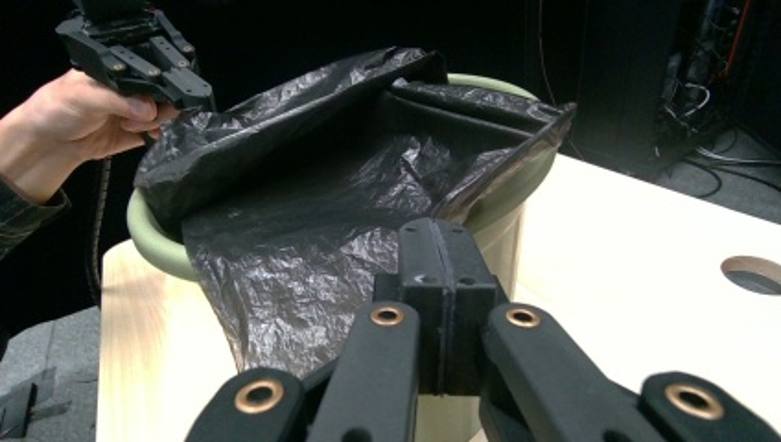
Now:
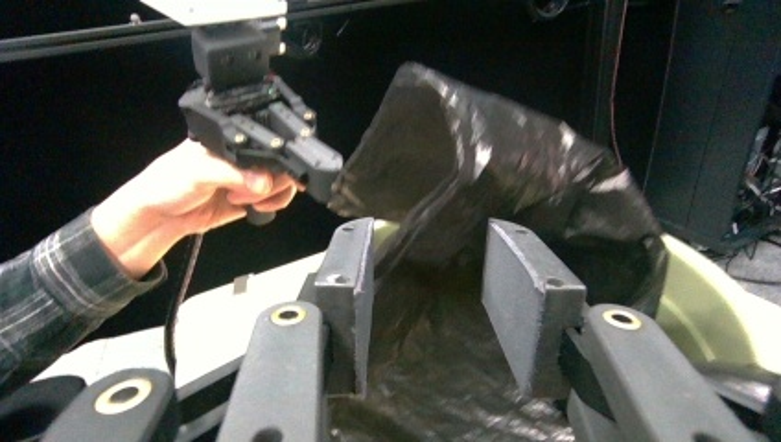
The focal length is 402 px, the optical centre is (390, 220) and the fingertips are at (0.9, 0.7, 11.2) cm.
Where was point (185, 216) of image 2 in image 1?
[79, 142]
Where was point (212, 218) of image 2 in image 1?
[109, 145]
